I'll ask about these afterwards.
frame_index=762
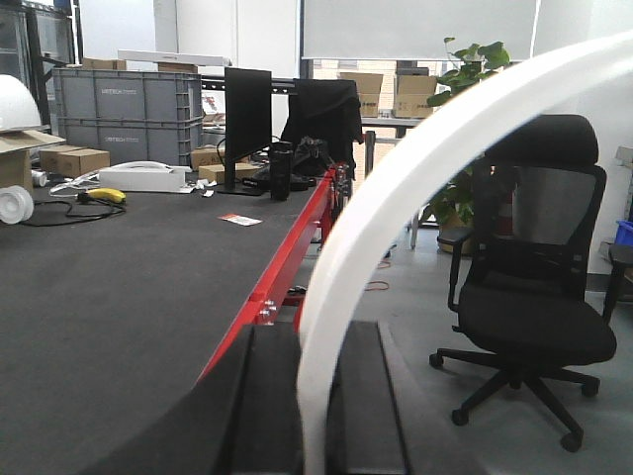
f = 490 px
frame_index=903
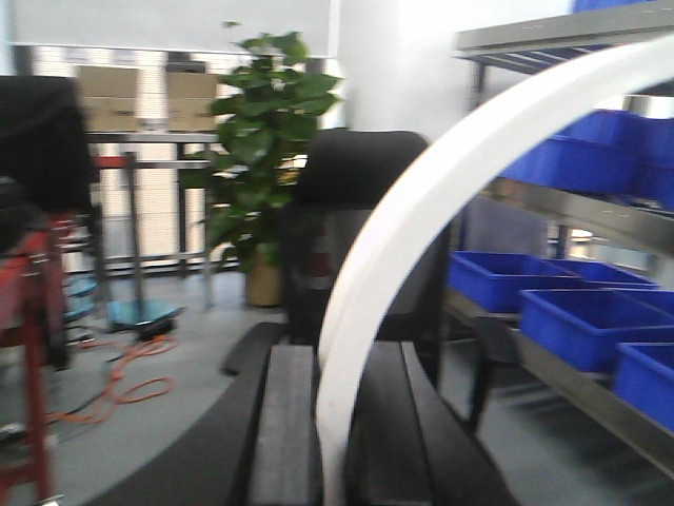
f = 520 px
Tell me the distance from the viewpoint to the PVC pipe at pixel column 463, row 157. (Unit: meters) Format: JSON {"answer_m": 0.08}
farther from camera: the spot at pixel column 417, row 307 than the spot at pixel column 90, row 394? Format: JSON {"answer": false}
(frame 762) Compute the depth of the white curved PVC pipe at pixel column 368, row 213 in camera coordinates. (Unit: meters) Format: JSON {"answer_m": 0.09}
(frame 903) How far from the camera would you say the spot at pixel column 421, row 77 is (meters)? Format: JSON {"answer_m": 2.29}
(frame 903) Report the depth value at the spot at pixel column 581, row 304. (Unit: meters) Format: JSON {"answer_m": 2.03}
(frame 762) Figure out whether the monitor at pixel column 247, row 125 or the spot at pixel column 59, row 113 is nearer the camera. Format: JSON {"answer": "monitor at pixel column 247, row 125"}
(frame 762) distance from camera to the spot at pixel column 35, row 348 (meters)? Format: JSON {"answer_m": 0.76}
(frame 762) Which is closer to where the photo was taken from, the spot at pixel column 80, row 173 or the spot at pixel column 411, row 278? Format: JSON {"answer": "spot at pixel column 80, row 173"}
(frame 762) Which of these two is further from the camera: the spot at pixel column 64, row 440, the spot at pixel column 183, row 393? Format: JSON {"answer": "spot at pixel column 183, row 393"}
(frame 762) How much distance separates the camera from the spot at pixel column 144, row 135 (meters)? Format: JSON {"answer_m": 2.25}
